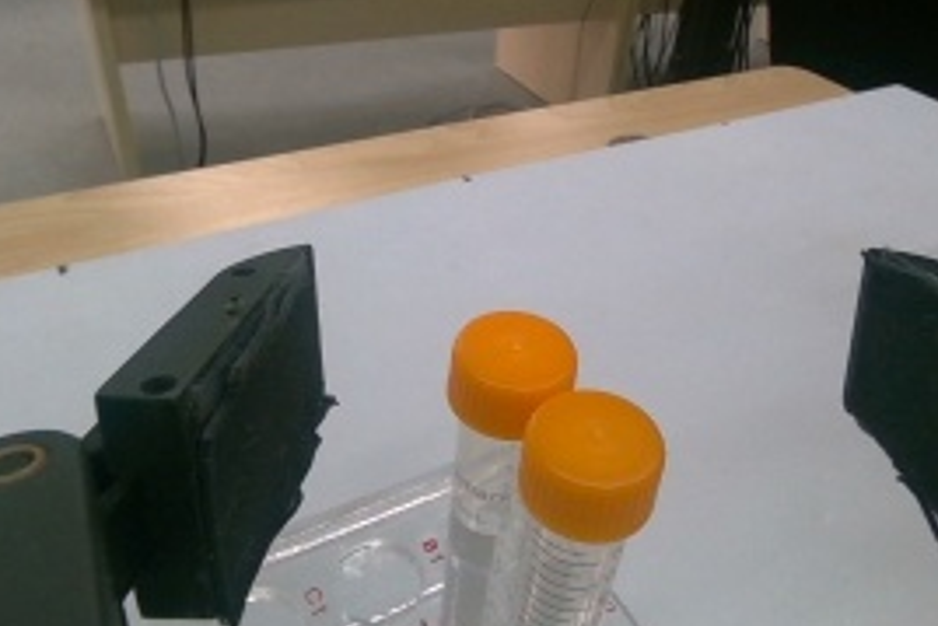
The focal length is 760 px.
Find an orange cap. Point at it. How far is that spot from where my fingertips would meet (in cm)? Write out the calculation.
Where the fingertips would meet: pixel (574, 296), depth ≈ 11.2 cm
Orange cap: pixel (593, 438), depth ≈ 10.9 cm
Forward = object depth - fingertip depth = 10.9 - 11.2 = -0.3 cm
Right of the fingertips ≈ 0.2 cm
Down from the fingertips ≈ 2.0 cm
Distance = √(forward² + right² + down²) = √((-0.3)² + 0.2² + 2.0²) = 2.0 cm
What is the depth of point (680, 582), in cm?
22.9
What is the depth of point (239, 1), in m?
1.418
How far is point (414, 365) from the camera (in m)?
0.296
